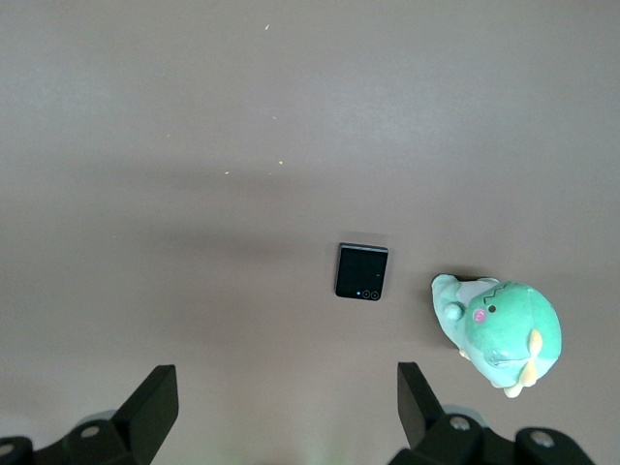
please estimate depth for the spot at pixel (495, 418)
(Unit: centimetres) 63.0 cm.
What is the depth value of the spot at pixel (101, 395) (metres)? 0.643 m.
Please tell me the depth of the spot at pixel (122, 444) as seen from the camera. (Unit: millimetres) 100 mm.
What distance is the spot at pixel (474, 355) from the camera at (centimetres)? 45.0 cm.
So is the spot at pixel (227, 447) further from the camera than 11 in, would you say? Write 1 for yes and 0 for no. 1
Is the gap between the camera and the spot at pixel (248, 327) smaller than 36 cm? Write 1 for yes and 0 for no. 0
